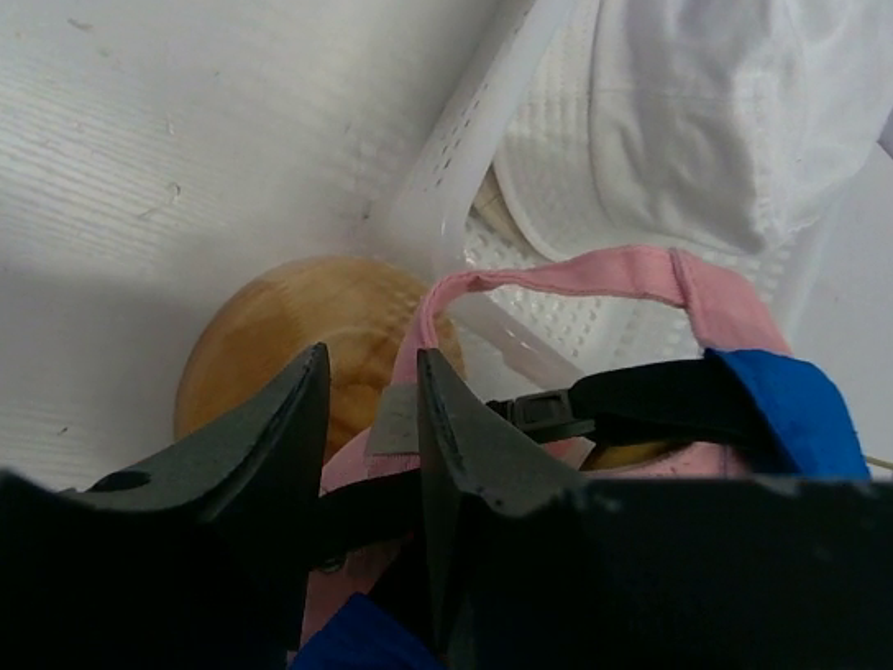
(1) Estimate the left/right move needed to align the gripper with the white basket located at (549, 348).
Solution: 2.7 inches right
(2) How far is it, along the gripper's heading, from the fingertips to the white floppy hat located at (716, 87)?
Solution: 5.7 inches
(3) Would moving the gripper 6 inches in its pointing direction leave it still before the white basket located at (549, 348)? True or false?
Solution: false
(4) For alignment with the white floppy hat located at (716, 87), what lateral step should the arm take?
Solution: 5.2 inches right
